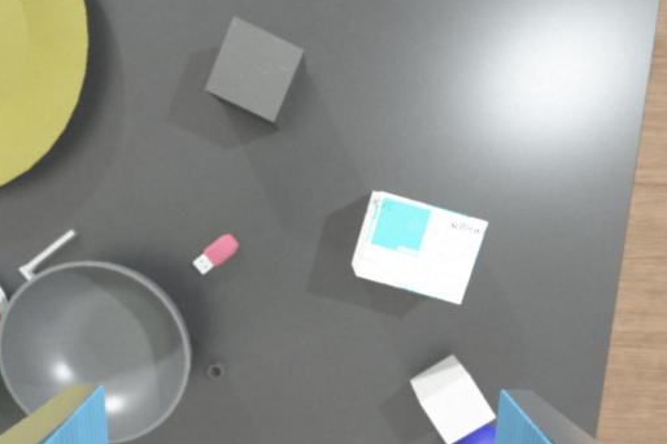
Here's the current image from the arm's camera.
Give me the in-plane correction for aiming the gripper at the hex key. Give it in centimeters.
Left: 20.5 centimetres and up: 0.1 centimetres
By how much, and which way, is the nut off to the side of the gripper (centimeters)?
Left: 7.9 centimetres
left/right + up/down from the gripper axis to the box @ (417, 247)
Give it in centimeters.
Right: 7.5 centimetres and up: 1.3 centimetres
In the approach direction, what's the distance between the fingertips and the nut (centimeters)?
25.1 centimetres
